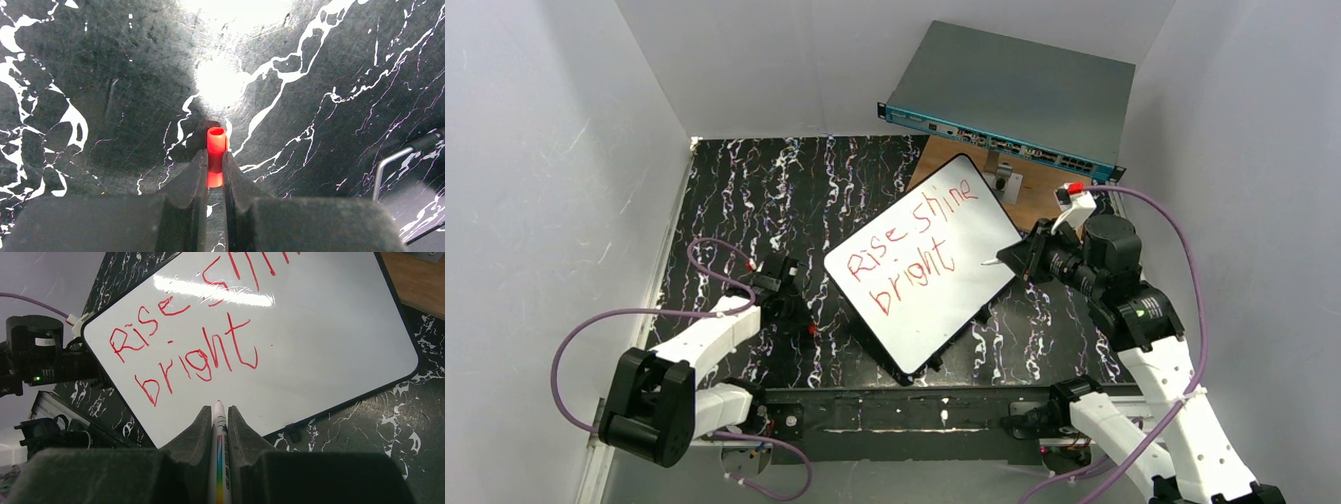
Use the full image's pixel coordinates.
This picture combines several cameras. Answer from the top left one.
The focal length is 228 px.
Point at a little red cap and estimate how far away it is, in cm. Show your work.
Location: (216, 142)
Edges: (217, 127), (217, 187)
Size in the image = 187 − 127 = 60 px
Actual size ≈ 3.8 cm
Depth = focal length × actual size / size in the image = 228 × 3.8 / 60 = 14.4 cm
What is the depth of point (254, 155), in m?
0.164
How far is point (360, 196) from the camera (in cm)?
24.3
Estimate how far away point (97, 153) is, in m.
0.127
